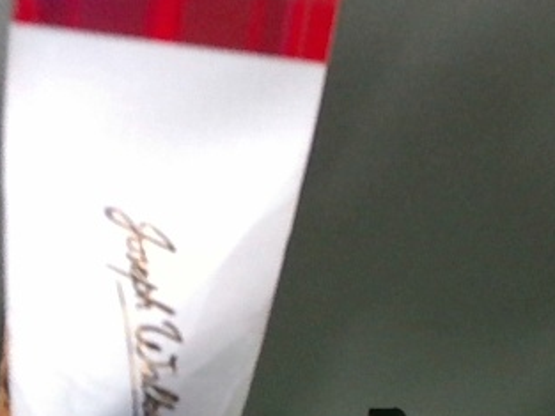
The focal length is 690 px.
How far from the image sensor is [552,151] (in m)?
0.201

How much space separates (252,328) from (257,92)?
1.27 inches

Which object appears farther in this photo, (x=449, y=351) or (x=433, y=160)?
(x=449, y=351)

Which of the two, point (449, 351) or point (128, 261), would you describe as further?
point (449, 351)

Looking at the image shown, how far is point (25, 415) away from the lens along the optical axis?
0.300ft

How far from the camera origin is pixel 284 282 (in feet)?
0.633

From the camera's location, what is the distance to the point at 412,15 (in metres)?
0.177

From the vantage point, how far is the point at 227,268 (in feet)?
0.288

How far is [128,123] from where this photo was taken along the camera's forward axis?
80mm

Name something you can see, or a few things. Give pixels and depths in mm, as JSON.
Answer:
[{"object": "red cookie box", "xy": [155, 291], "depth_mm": 86}]

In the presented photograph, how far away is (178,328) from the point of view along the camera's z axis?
0.087 metres

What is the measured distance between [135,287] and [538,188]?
5.95 inches

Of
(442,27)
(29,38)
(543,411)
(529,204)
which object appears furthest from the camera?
(543,411)

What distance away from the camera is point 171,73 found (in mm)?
80

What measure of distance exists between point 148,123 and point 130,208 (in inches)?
0.42

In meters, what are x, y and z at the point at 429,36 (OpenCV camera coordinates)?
(0.039, -0.044, 0.181)

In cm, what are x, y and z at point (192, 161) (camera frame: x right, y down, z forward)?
(-1.0, -0.6, 8.3)
